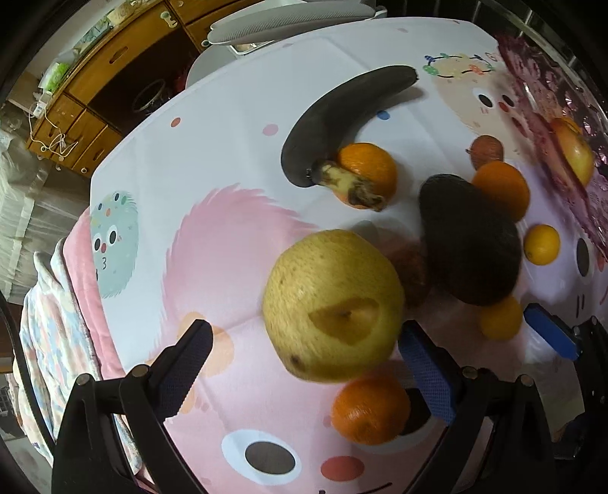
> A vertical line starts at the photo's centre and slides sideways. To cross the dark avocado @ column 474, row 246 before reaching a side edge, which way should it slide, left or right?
right
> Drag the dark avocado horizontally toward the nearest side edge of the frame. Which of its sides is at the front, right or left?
right
